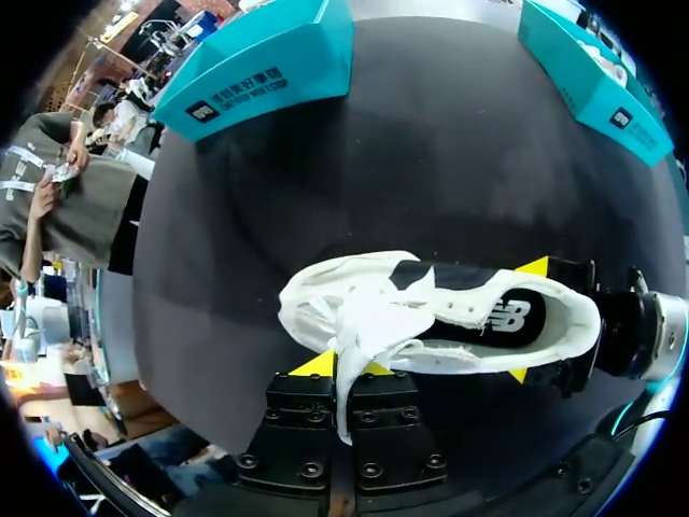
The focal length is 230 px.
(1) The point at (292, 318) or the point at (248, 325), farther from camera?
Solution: The point at (248, 325) sits farther back.
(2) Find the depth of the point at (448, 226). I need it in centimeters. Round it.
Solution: 23 cm from the camera.
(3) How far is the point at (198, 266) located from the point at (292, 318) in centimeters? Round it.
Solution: approx 24 cm
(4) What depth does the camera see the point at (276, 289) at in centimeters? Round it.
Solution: Around 28 cm.
